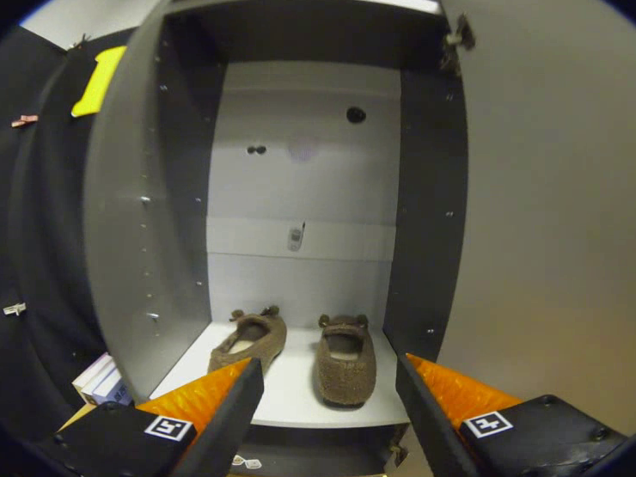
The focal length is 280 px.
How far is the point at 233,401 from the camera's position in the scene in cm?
9.5

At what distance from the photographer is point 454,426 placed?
0.220 ft

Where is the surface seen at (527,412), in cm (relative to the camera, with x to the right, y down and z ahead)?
(6.7, 6.5, 5.4)

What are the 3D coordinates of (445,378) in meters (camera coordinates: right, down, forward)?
(0.057, 0.073, 0.103)

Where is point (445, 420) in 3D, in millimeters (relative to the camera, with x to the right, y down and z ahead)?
(44, 74, 72)

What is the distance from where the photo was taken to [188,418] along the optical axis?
0.246ft

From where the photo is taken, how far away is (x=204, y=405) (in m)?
0.087

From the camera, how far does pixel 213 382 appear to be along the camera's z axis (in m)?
0.108

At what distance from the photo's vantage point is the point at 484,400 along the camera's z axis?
77 mm

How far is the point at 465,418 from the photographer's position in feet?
0.231

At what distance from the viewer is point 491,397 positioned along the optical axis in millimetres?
79

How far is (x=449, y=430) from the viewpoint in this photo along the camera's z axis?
65 mm
